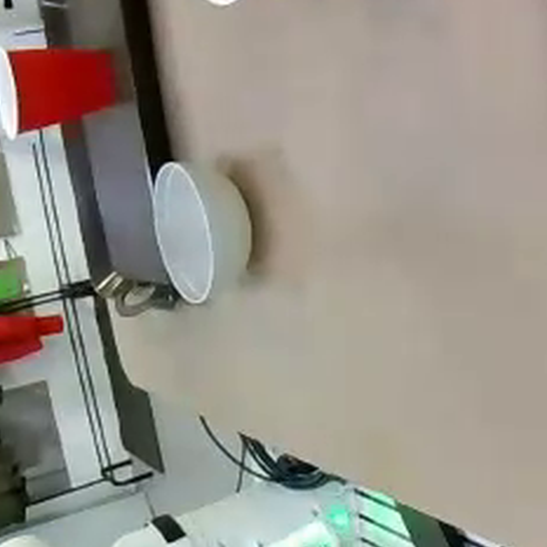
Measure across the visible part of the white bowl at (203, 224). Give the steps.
True size: about 10.9 cm
Edges: (201, 165), (201, 301)
Size in the image = 301 - 165 = 136 px
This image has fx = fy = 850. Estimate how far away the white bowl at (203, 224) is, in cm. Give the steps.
Depth = focal length * true size / size in the image = 850 * 10.9 / 136 = 68.1 cm
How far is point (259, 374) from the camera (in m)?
0.720
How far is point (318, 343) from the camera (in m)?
0.613
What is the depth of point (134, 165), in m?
0.830
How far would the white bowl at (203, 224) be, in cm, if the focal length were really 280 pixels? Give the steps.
Depth = focal length * true size / size in the image = 280 * 10.9 / 136 = 22.4 cm
